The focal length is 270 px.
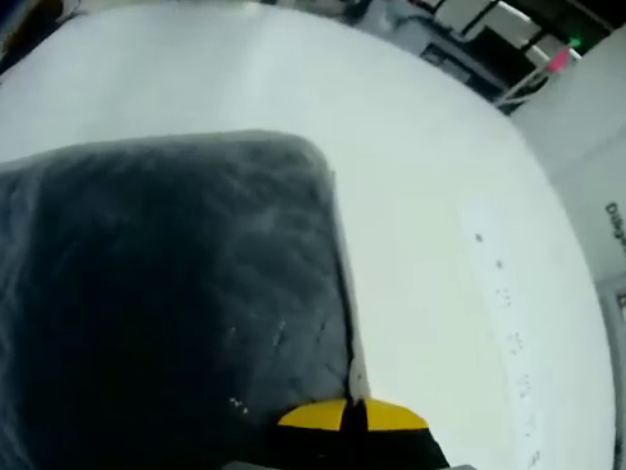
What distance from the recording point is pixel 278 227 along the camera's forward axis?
13.8 cm

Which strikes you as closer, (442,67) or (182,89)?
(182,89)

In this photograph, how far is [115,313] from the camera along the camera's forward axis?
8.8 cm

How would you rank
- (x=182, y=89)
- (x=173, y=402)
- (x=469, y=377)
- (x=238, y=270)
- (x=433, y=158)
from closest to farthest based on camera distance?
(x=173, y=402) < (x=238, y=270) < (x=469, y=377) < (x=182, y=89) < (x=433, y=158)

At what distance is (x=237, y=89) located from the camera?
0.198 meters

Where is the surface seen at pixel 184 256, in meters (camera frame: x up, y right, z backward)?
(-0.008, -0.057, -0.112)

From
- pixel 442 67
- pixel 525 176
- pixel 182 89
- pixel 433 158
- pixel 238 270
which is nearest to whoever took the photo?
pixel 238 270

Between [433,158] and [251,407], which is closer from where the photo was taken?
[251,407]

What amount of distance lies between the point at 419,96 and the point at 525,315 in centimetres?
32.4

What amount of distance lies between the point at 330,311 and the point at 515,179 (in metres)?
0.432

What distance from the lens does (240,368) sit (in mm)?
97

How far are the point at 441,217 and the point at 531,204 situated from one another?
30.4 centimetres

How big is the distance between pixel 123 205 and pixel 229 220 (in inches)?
2.28

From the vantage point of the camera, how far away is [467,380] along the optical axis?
139 millimetres

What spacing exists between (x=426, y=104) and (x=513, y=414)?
0.393 m

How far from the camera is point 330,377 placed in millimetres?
107

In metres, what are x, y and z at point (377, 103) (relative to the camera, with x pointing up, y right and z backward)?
(0.148, 0.066, -0.270)

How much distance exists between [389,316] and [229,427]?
10.3 centimetres

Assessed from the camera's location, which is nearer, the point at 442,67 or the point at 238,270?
the point at 238,270

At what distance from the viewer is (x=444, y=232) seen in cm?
20.0

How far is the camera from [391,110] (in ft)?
0.897

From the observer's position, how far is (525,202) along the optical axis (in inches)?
13.27

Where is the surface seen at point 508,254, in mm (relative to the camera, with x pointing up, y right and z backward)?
(-13, 206, -233)
